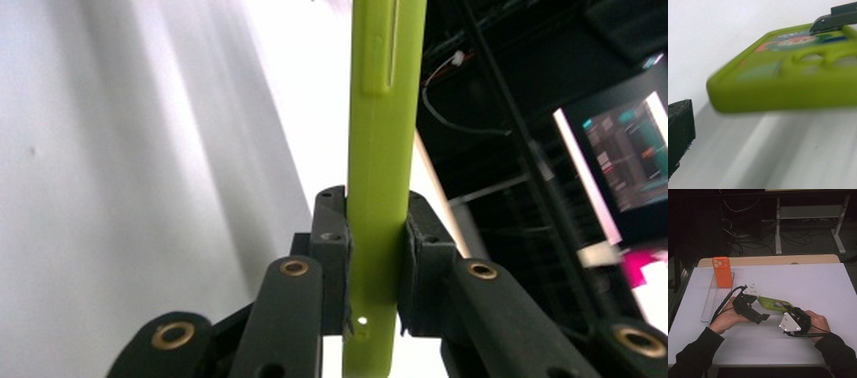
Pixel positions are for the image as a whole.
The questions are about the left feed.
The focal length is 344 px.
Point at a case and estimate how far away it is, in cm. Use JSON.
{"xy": [381, 157], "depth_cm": 7.9}
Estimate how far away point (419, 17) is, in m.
0.071
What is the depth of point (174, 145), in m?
0.149
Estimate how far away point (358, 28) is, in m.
0.072
